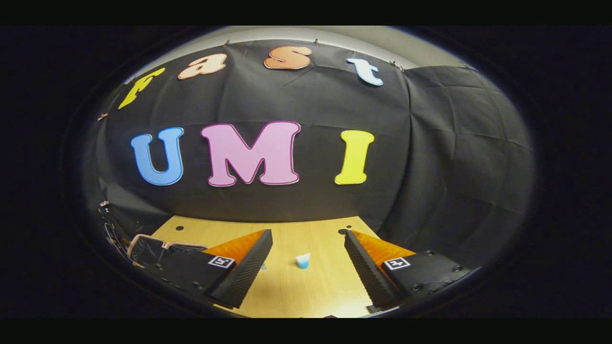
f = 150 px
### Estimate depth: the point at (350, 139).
55.9 cm

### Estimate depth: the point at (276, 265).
43.6 cm

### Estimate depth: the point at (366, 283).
7.1 cm

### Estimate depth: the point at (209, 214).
58.9 cm

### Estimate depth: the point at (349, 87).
45.4 cm

